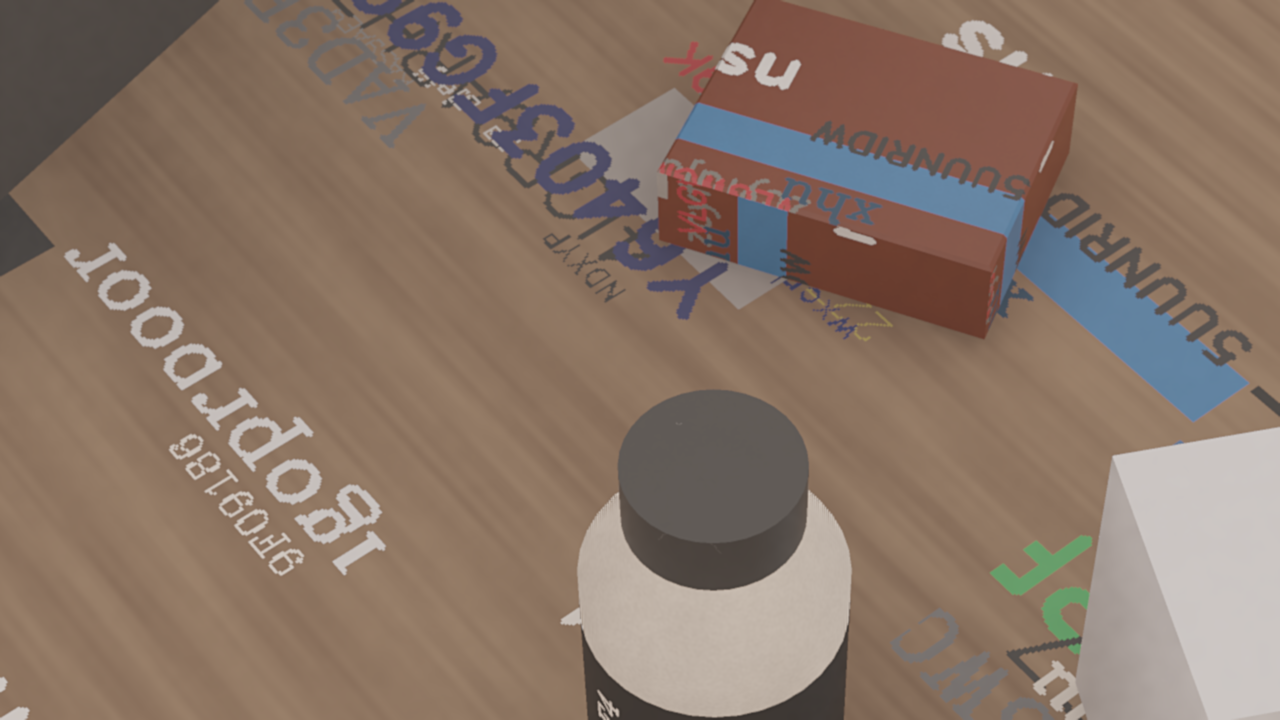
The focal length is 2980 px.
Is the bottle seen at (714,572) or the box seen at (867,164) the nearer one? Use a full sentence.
For the bottle seen at (714,572) versus the box seen at (867,164), closer to the camera is the bottle.
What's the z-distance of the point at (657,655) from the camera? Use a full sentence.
The distance from the camera to the point at (657,655) is 18.7 in.
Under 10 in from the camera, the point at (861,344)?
nope
